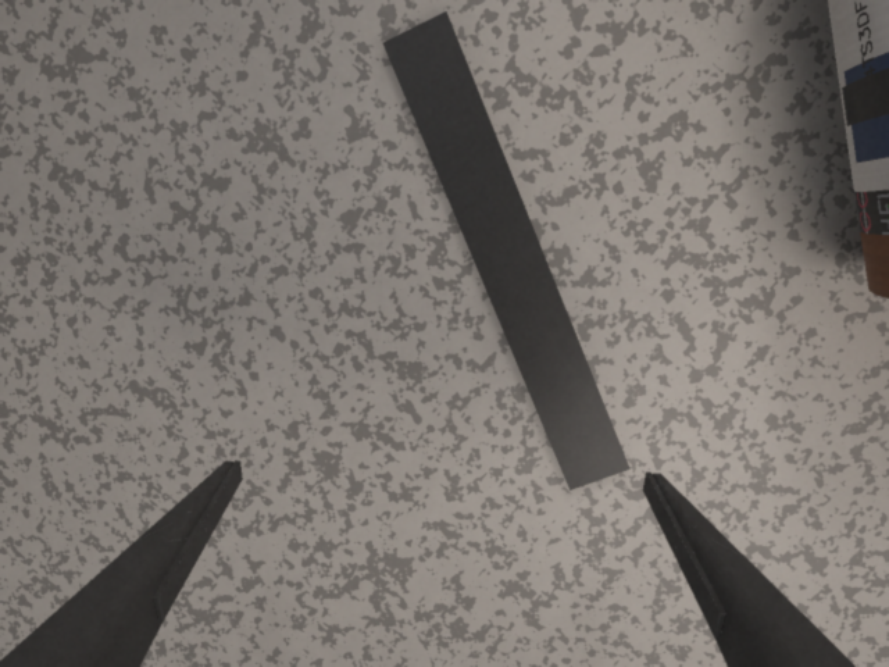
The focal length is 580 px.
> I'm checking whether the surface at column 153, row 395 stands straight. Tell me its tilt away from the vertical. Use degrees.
approx. 90°
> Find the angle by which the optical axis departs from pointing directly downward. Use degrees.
approx. 11°
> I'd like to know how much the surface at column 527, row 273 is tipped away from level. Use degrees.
approx. 0°
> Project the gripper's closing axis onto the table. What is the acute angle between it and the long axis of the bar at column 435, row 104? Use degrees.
approx. 65°
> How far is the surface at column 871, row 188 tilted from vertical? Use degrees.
approx. 5°
